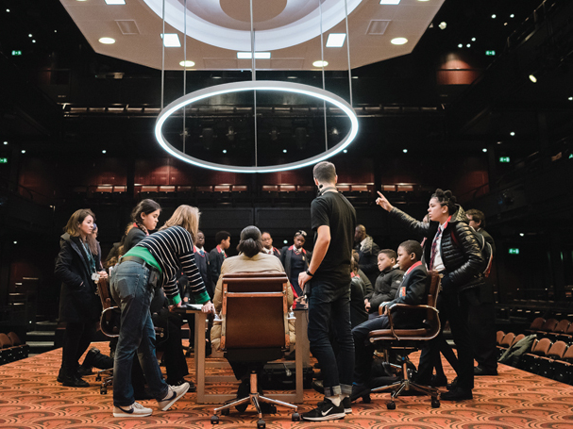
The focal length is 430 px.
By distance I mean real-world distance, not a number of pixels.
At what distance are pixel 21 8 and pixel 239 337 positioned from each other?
1435 cm

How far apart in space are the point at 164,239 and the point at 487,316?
11.0 feet

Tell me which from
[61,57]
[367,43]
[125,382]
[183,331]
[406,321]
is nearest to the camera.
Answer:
[125,382]

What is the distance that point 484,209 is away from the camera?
13005 millimetres

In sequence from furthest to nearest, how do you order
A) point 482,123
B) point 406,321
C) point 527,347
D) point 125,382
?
point 482,123 → point 527,347 → point 406,321 → point 125,382

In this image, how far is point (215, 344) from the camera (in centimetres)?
261

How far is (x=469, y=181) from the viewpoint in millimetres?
16733

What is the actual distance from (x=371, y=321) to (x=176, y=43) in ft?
13.8

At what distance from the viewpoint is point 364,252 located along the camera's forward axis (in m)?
5.68

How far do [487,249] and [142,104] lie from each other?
509 inches

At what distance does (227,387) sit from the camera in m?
3.68

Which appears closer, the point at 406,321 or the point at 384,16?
the point at 406,321

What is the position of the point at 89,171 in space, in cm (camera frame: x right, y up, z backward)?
(-758, 167, -1638)

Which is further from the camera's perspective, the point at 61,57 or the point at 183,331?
the point at 61,57

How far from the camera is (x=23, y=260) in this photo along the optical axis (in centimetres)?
1514

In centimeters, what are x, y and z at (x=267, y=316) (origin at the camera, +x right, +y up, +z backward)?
(-11, -60, -254)

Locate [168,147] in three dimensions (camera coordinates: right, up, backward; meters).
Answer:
(-1.30, 0.74, -4.74)

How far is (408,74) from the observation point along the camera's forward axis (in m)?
16.0

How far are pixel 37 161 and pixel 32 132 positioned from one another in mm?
3157

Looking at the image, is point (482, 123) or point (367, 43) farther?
point (482, 123)

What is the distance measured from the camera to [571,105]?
40.8 feet

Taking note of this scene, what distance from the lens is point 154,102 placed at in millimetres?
14976

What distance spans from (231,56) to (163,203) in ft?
28.3
